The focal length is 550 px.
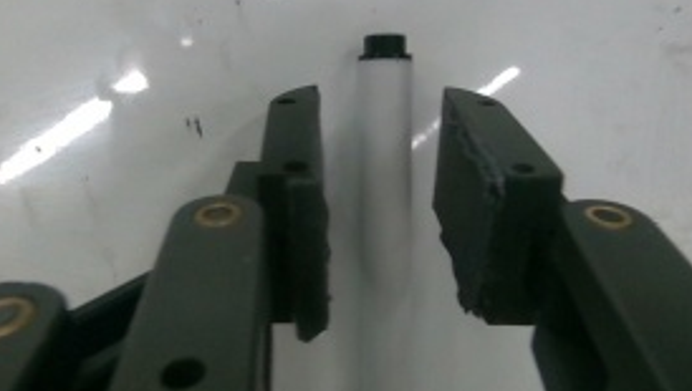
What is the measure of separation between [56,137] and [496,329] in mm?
99

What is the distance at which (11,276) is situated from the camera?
97 mm

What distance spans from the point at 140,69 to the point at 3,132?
2.6cm

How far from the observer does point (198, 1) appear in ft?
0.330

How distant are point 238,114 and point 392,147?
30mm

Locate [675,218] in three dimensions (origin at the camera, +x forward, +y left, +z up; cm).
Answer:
(13.5, -8.1, -0.6)

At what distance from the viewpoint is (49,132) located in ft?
0.317

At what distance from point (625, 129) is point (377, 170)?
6.7 centimetres

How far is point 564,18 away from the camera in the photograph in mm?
120

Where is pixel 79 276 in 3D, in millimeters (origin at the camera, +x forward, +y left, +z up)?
(101, 49, -15)

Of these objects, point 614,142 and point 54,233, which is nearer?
point 54,233

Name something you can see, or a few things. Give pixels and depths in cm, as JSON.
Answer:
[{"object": "white marker", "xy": [387, 250], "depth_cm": 10.2}, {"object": "whiteboard", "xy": [630, 36], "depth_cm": 12.5}]

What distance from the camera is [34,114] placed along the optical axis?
0.096 meters

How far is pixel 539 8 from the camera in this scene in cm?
11.8

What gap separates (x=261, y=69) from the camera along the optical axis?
0.344 feet

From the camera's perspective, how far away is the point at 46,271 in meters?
0.099

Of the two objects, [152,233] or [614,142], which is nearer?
[152,233]
